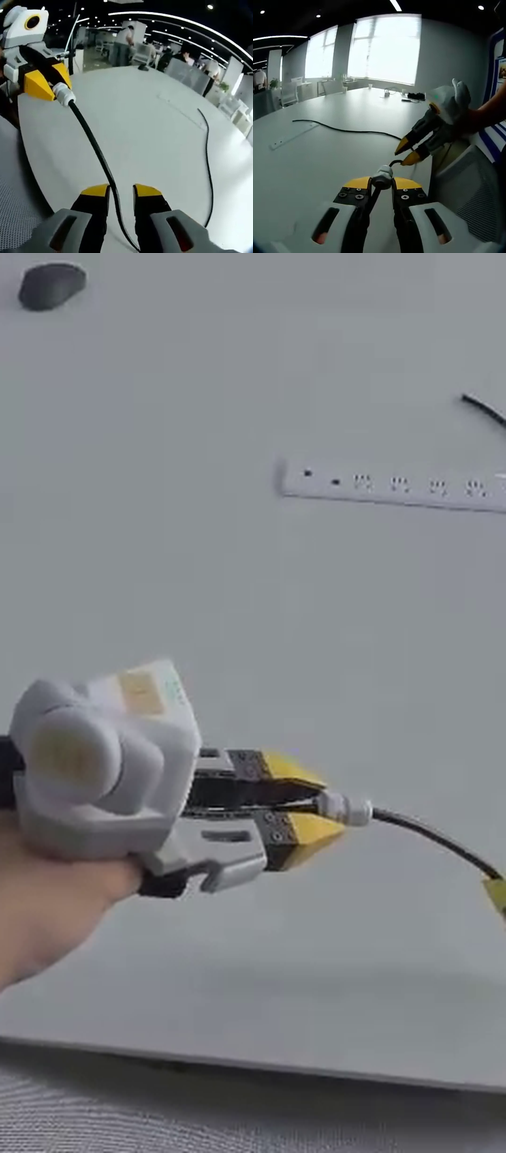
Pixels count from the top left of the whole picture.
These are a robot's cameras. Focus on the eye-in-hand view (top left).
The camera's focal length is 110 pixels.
Now find how far the surface at 60,43 is from the gland at 63,95. Report lengths in cm. Answer in JSON. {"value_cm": 67.2}
how far away is the surface at 79,107 from the camera in this shot
Report lengths in cm. Answer in JSON. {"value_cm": 35.2}
camera to the gland at 63,95 distance pls
Report lengths in cm. Answer in JSON. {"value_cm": 10.3}
Who's farther from the camera here, the surface at 175,135 or the surface at 70,148? Answer in JSON. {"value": "surface at 175,135"}
I want the one farther from the camera, the surface at 109,63 or the surface at 175,149. Answer in JSON. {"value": "surface at 109,63"}
is the surface at 103,65 more distant from the lens than the surface at 60,43
Answer in JSON. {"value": true}
